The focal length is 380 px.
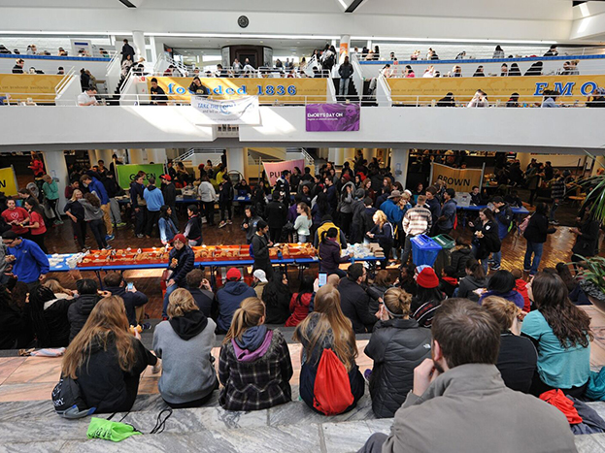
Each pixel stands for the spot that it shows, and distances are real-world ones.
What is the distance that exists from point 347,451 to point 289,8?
2120 cm

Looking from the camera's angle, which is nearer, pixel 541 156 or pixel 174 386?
pixel 174 386

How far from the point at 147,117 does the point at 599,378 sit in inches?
482

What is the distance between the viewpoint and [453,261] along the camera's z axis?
645cm

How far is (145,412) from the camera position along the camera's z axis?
292 cm

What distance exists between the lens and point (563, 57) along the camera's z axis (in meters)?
16.6

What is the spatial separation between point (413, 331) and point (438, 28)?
22299 mm

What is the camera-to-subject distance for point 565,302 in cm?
303

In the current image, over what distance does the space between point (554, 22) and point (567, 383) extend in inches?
965

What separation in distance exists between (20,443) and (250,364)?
155 cm

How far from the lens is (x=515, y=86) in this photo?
14.0 meters

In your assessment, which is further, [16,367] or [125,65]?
[125,65]

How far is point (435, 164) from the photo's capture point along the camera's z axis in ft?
49.7

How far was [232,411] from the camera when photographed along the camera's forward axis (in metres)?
3.04

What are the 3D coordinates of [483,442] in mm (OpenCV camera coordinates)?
(575, 691, 1216)

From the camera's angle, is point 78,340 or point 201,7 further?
point 201,7

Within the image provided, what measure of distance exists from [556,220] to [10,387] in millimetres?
14852

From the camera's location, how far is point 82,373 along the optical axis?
2.82 meters

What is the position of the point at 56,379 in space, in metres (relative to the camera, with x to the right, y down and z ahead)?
(-2.61, 1.63, 3.95)

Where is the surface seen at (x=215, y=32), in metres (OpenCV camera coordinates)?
(-4.59, -10.16, 19.66)

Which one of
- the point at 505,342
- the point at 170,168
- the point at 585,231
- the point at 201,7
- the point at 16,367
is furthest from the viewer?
the point at 201,7

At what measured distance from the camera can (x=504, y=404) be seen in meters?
1.29

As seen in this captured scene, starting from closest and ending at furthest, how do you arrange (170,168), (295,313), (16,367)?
(16,367) < (295,313) < (170,168)
